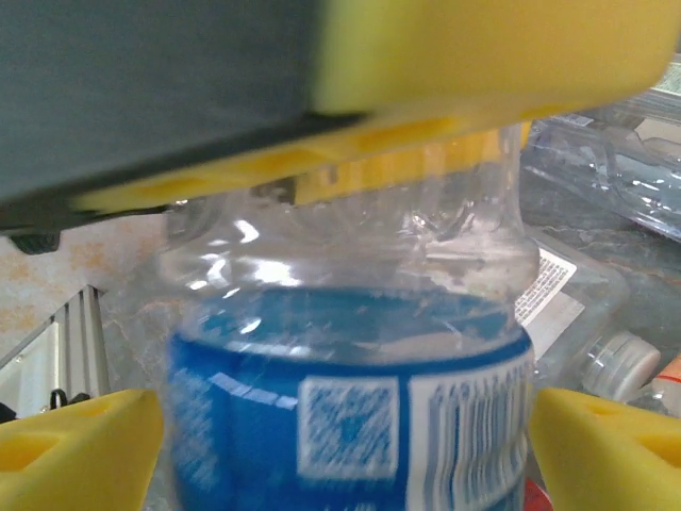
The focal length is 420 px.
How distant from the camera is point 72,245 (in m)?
0.608

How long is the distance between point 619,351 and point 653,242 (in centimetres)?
11.3

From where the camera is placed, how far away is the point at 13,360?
2.038 feet

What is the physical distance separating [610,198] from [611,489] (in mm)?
282

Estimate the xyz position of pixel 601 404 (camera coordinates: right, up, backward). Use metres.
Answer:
(0.051, -0.030, -0.081)

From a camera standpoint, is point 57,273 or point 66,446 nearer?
point 66,446

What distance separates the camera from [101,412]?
0.078 meters

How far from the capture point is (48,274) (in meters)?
0.610

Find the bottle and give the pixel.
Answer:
(352, 405)

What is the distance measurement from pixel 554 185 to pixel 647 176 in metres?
0.084

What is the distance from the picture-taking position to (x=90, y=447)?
0.227 ft

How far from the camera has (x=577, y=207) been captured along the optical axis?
1.086 ft

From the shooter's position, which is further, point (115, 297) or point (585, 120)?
point (115, 297)

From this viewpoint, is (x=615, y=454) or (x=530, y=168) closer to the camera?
(x=615, y=454)

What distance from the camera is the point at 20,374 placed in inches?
23.21

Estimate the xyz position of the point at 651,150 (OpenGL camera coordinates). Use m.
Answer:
(0.204, 0.067, -0.274)

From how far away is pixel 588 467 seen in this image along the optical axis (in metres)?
0.074
